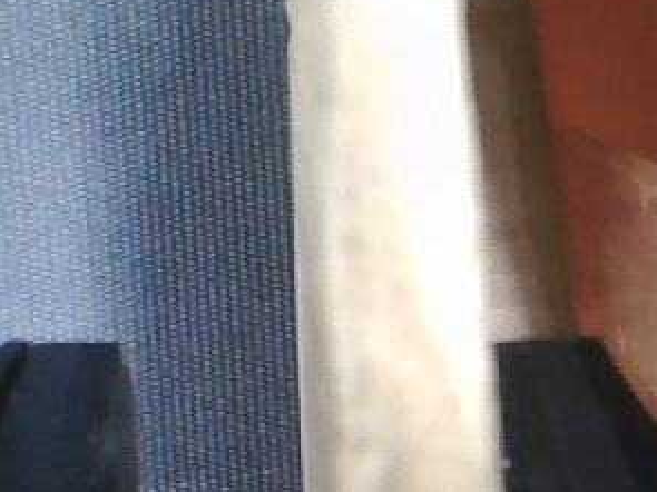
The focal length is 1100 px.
the surface at column 297, row 70 camera range = 2.7 inches.
the surface at column 493, row 63 distance to camera = 8.9 inches.
point-to-point distance the surface at column 606, row 283–the surface at column 413, row 101 = 5.7 inches.
the surface at column 346, row 107 depth (from camera) = 2.6 inches.
spatial distance the surface at column 413, row 183 to the surface at column 613, row 266 = 5.3 inches.
point-to-point distance the surface at column 297, row 70–the surface at column 493, row 63 = 6.4 inches.
